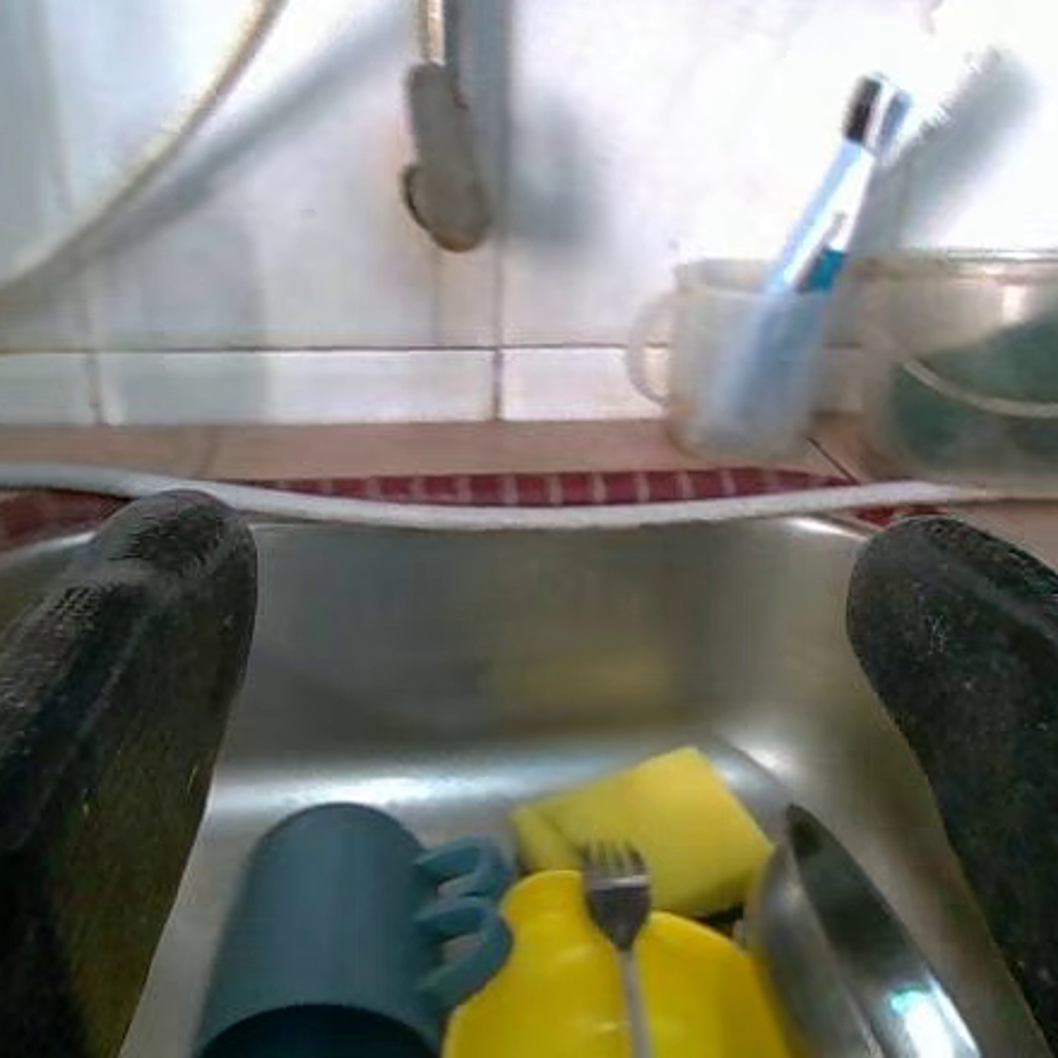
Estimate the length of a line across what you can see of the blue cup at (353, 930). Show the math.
True size ≈ 9.5 cm
Edges: (227, 930), (508, 930)
Size in pixels = 508 - 227 = 281 px
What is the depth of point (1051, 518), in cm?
39.3
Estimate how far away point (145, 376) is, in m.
0.45
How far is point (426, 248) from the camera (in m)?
0.45
